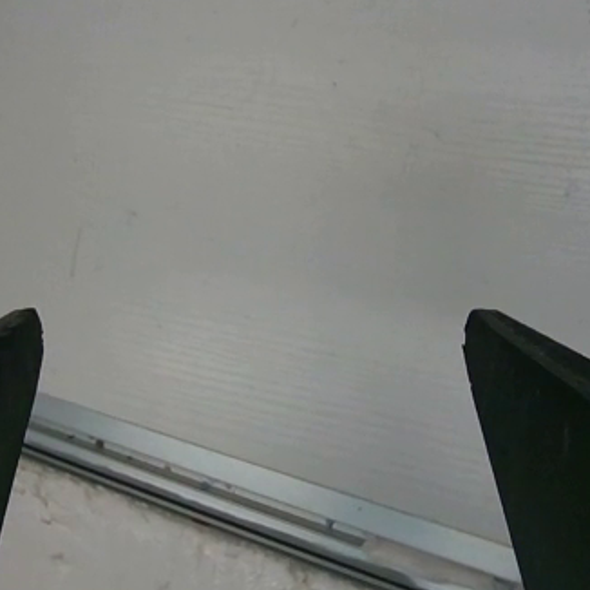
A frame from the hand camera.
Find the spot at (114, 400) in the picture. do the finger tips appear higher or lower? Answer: higher
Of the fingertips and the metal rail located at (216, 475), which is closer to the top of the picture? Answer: the fingertips
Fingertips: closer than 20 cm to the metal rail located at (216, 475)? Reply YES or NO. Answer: NO
